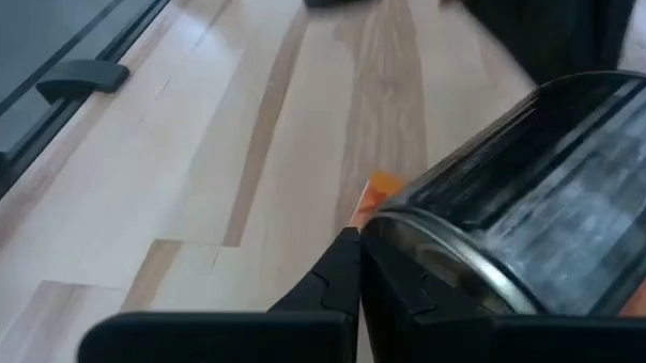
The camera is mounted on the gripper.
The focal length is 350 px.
1. Is the point at x=289, y=170 less than 30 cm away from where the picture was taken? True or false?
true
2. Which is farther from the spot the photo was taken from, the point at x=529, y=214 or the point at x=138, y=272? Answer in a sentence.
The point at x=138, y=272 is deeper.
3. Now find how far the point at x=529, y=214 is from the point at x=523, y=65. Tell me briefly.
Just about 6.9 cm.
4. How far are the point at x=552, y=248 and the point at x=627, y=136 from each other? Tell me briefly.
Around 4.3 cm.
5. is the point at x=523, y=65 nearer to camera compared to the point at x=627, y=136
True or false?
false
